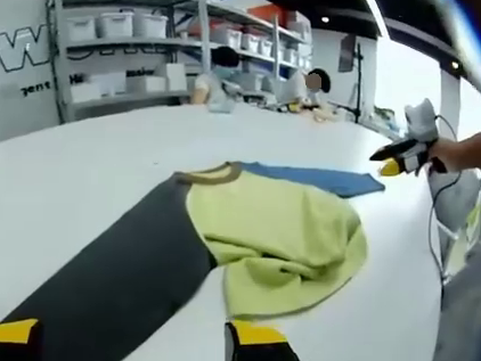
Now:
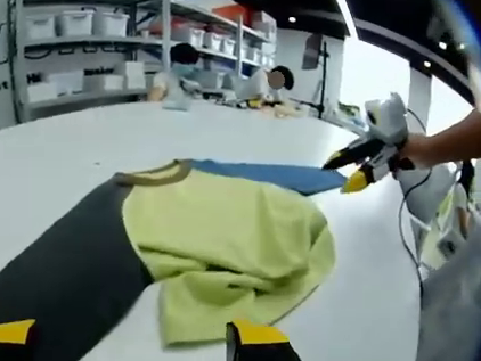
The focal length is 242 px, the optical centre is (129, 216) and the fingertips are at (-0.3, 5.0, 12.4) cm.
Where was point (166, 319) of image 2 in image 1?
[231, 296]
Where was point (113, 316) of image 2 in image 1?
[185, 293]
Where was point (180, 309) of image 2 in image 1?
[241, 288]
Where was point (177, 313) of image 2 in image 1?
[239, 291]
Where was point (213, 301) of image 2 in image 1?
[268, 282]
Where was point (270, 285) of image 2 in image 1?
[314, 272]
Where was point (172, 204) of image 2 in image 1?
[228, 201]
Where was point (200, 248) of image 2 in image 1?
[255, 239]
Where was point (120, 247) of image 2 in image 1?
[188, 236]
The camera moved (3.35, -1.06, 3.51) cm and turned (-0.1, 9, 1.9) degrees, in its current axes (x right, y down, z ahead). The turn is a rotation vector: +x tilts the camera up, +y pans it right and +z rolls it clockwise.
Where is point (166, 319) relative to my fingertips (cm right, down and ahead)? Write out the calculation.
Same point in image 1: (231, 296)
Lens distortion: large, but it mostly cancels out here
Corrected for the turn = (231, 296) rotated by (0.1, -9, -1.9) degrees = (191, 289)
Parallax in y = 289 - 319 = -30 px
Pixels from centre = 289 - 216 = 73 px
Depth = (focal length * move down - pixels from centre * move ahead) / parallax = (242 * (-1.06) - 73 * 3.51) / (-30) = (-256.52 - 256.23) / (-30) = -512.75 / (-30) = 17.1 cm
Right of the camera: about 2.8 cm
Down from the camera: about 7.8 cm
From the fingertips = (right, down, depth) - fingertips = (2.8, 7.8, 17.1) - (-0.3, 5.0, 12.4) = (3.1, 2.8, 4.7) cm
Would the fingertips close on that exact spot? no
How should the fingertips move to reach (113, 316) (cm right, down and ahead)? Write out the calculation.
Same point in image 1: (185, 293)
Lens distortion: too large to triangulate
Estimated depth: about 18.4 cm
Right of the camera: about -1.3 cm
Down from the camera: about 8.0 cm
From the fingertips = (right, down, depth) - fingertips = (-1.3, 8.0, 18.4) - (-0.3, 5.0, 12.4) = (-1.0, 3.0, 6.0) cm
Would the fingertips close on that exact spot? no
